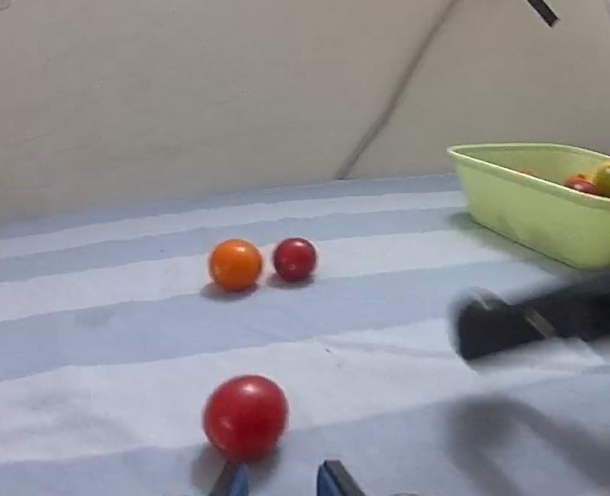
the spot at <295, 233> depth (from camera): 39 cm.
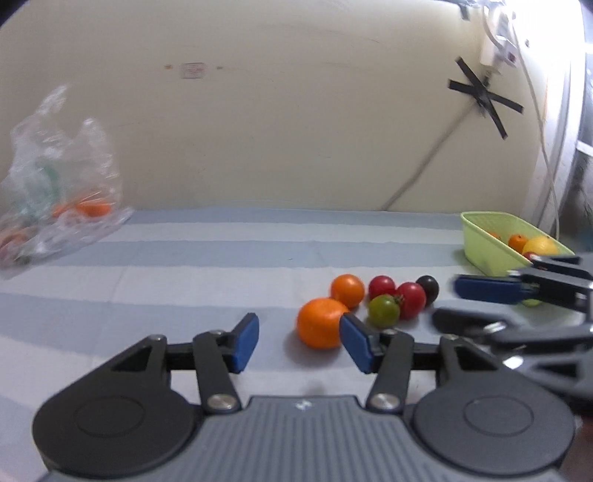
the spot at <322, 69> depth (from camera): 33 cm.
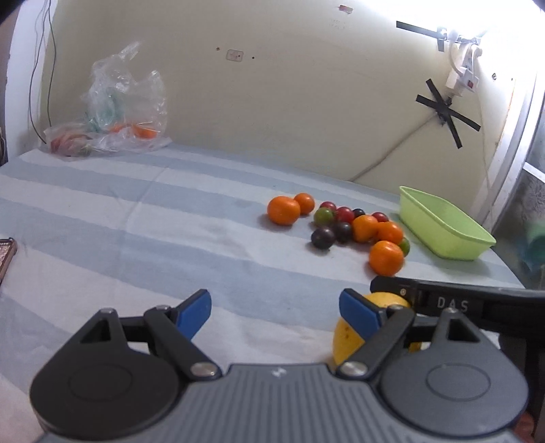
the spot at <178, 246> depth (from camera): 22 cm.
